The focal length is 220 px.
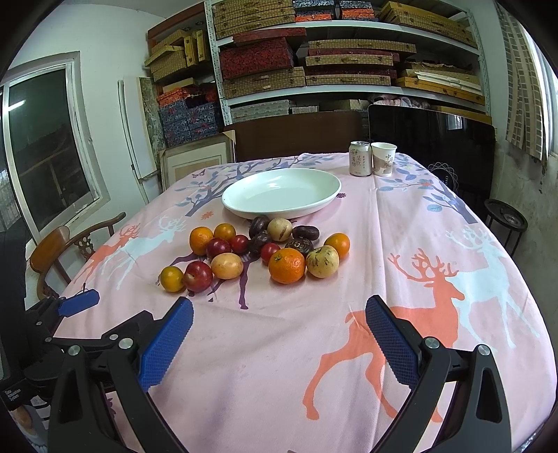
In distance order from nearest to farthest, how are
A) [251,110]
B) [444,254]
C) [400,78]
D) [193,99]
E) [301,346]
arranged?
[301,346], [444,254], [400,78], [251,110], [193,99]

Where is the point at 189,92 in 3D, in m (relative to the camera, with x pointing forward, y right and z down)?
(1.339, -0.739, -1.177)

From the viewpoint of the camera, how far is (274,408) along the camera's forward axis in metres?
0.139

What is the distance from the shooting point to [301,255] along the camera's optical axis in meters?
0.265

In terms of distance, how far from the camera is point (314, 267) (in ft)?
0.828

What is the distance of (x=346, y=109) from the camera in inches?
44.10

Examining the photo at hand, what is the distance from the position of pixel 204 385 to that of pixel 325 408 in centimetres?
11.3

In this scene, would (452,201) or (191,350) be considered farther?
(452,201)

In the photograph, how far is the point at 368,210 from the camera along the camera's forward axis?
15.20 inches

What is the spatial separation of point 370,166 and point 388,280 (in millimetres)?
398

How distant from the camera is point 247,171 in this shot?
0.689m

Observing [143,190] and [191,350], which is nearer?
[191,350]

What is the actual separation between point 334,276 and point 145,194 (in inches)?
64.10

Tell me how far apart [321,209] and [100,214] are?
1377 mm

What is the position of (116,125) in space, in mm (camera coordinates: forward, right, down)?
(1015, -1144, -785)

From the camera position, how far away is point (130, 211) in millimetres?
1269

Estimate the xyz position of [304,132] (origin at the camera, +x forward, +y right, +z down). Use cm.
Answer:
(121.6, 15.2, -65.2)

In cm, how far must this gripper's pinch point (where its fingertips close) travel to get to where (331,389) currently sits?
10.4

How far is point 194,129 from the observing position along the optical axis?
4.617 feet

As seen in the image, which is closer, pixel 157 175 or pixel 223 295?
pixel 223 295

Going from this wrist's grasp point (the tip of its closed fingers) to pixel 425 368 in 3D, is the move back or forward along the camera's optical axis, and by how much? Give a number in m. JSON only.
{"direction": "back", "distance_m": 0.079}

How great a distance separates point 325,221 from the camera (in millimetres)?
379

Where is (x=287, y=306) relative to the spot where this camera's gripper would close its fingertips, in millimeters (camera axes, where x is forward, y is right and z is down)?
(108, 7, 43)

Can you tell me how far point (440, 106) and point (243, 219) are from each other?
4.647 feet

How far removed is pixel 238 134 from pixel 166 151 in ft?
2.026

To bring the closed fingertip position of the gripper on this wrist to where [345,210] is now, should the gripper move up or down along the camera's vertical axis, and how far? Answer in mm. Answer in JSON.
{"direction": "up", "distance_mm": 89}

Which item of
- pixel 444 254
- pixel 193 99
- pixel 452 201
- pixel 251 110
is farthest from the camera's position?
pixel 193 99
